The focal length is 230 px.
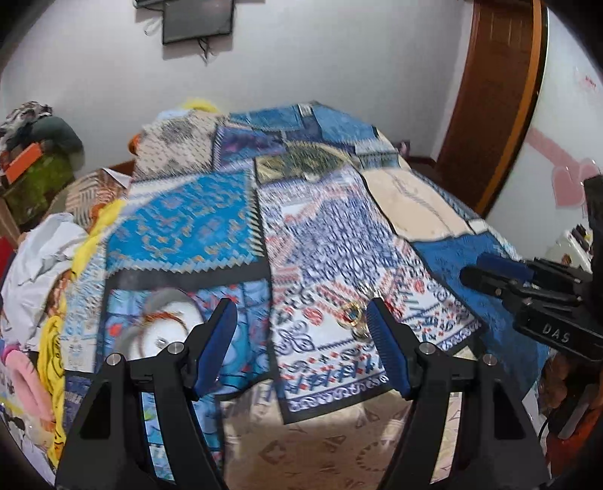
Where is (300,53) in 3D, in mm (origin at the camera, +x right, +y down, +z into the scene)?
(-11, -1162, 1070)

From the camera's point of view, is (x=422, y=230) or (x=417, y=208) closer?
(x=422, y=230)

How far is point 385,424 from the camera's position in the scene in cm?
10.4

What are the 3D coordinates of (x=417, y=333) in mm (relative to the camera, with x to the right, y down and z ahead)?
(92, 72, 158)

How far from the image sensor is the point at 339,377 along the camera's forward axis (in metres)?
0.137

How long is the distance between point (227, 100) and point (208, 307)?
4.566 ft

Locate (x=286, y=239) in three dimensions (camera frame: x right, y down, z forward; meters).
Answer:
(-0.018, -0.004, 0.275)

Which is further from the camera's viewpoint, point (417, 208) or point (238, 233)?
point (417, 208)

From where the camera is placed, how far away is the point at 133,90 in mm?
870

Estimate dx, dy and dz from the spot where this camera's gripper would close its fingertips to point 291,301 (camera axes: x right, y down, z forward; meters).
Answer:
(-0.009, 0.013, 0.056)

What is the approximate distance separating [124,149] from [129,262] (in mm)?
1459

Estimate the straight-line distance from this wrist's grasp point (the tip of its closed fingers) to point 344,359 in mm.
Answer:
60

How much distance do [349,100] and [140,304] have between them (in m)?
1.696

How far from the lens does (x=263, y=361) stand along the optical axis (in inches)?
5.96

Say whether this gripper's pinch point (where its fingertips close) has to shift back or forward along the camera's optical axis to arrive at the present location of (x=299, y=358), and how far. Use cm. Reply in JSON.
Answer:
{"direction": "forward", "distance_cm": 2.2}

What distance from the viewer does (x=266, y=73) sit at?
1.121m

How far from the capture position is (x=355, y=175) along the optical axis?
33.6cm

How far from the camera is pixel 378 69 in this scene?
1246 millimetres

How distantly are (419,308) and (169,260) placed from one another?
0.895 feet

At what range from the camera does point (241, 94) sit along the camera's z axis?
3.853ft

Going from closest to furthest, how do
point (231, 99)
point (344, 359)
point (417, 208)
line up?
point (344, 359) < point (417, 208) < point (231, 99)

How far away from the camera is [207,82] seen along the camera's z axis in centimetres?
104.4

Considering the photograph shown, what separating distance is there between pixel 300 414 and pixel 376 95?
1849 mm

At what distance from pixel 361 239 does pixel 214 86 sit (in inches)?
54.52

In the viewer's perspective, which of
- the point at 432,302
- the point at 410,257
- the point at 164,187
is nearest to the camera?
the point at 432,302

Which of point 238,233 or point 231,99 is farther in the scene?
point 231,99

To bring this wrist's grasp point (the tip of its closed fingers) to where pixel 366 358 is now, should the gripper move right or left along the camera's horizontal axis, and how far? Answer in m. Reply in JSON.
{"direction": "right", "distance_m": 0.047}
